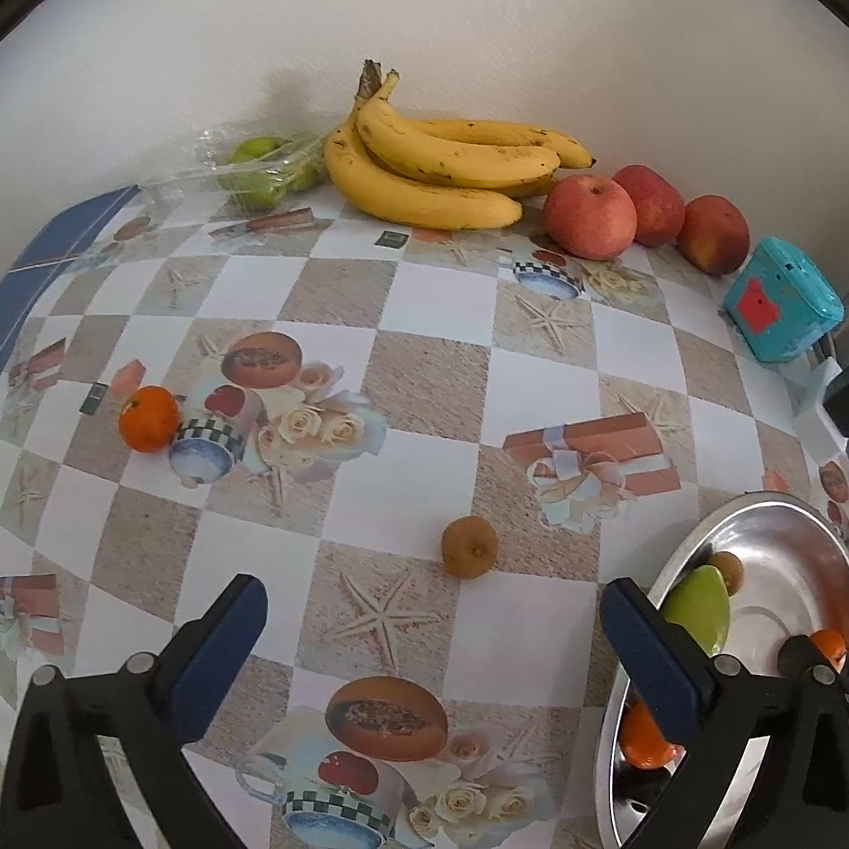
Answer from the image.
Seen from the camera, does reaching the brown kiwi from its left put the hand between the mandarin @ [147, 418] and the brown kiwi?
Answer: yes
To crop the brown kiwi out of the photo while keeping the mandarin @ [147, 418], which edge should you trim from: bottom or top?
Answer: bottom
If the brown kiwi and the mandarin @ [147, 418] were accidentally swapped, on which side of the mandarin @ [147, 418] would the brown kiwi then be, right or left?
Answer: left
